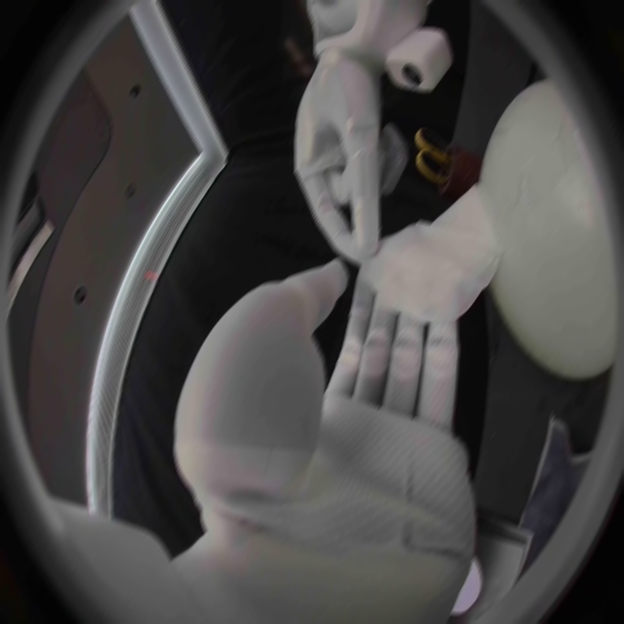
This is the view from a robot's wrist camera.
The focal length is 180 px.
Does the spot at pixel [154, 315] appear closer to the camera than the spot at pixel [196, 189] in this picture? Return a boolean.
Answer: true
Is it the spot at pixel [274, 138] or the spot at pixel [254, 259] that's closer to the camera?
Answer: Should be the spot at pixel [254, 259].
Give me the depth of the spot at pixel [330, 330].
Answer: The depth is 62.6 cm.
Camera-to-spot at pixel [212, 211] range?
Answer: Looks like 104.4 cm.
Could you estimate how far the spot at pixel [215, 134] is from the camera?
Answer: Depth: 102.8 cm.
